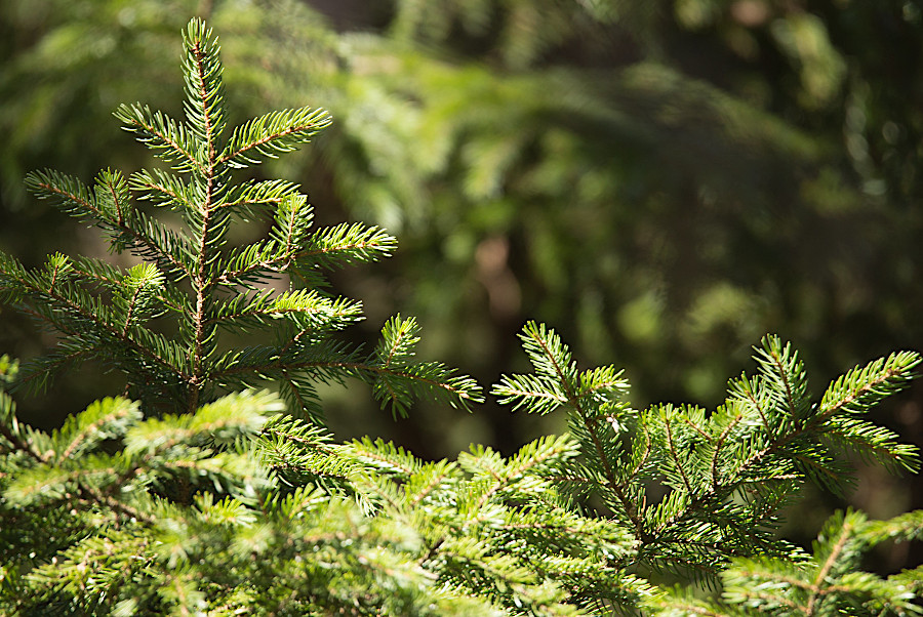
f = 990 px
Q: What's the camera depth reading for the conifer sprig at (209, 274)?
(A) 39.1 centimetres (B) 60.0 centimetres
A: (B)
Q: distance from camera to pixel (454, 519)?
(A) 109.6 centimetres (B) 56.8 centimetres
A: (B)
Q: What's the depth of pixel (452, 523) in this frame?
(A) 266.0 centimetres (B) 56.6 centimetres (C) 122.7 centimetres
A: (B)
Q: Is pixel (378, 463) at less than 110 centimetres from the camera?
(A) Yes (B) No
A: (A)
